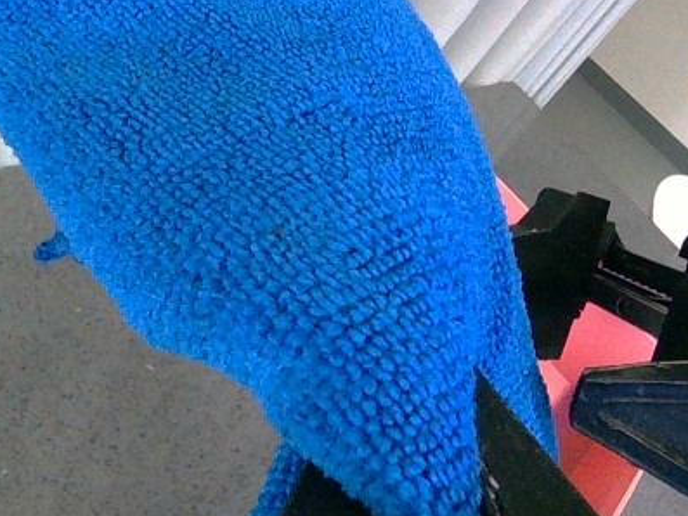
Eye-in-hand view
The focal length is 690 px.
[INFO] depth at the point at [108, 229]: 9.2 cm.
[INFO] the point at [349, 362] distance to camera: 7.4 cm.
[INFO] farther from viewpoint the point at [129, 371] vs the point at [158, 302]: The point at [129, 371].
